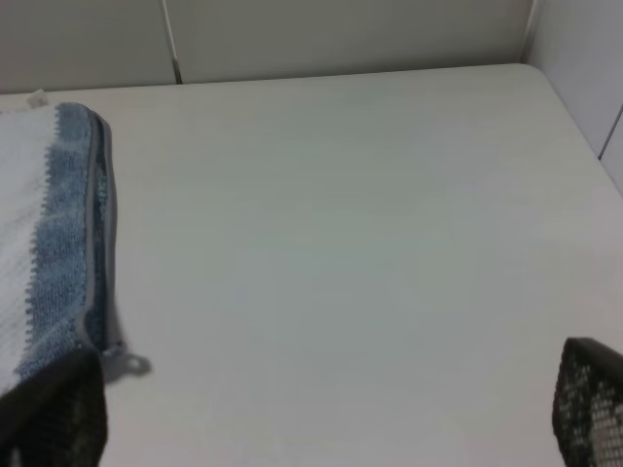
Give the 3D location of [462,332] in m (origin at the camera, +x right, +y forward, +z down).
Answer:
(0.107, 0.430, 0.070)

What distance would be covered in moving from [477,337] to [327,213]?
16.3 centimetres

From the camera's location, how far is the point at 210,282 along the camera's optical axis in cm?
46.1

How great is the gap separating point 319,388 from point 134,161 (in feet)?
0.951

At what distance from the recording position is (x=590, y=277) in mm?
464

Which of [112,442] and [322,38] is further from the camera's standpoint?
[322,38]

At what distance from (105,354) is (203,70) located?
0.370 metres

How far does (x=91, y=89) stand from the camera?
2.177 ft

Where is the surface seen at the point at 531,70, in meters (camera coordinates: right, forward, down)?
(0.238, 0.656, -0.181)

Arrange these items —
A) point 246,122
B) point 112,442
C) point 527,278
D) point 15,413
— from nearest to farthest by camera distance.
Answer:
point 15,413 < point 112,442 < point 527,278 < point 246,122

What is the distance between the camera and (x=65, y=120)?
570 millimetres

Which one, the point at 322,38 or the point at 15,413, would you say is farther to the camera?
the point at 322,38

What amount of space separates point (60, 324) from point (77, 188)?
0.490 ft

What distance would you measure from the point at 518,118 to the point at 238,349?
1.220 ft

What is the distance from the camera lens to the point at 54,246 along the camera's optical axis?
0.464 meters

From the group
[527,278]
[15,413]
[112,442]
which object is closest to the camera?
[15,413]

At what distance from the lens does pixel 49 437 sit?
10.1cm

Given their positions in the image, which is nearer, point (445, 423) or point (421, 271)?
point (445, 423)

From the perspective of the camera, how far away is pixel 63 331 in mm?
392

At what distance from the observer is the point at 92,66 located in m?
0.651

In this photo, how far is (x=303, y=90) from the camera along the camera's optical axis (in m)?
0.635

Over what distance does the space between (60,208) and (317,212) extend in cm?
21.3

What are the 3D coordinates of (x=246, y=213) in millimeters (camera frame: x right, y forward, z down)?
(-59, 511, -19)
